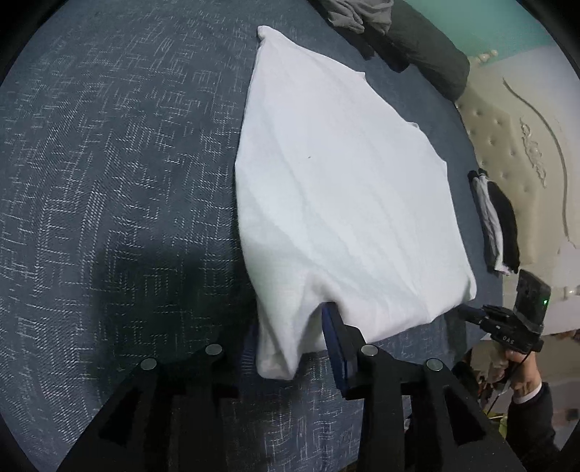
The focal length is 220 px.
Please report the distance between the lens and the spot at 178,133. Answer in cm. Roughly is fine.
13
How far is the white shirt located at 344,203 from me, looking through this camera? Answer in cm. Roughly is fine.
19
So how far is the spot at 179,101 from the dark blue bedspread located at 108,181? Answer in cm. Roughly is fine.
8
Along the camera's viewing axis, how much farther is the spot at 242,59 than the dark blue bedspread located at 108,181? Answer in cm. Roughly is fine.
7
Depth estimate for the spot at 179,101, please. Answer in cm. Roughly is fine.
13
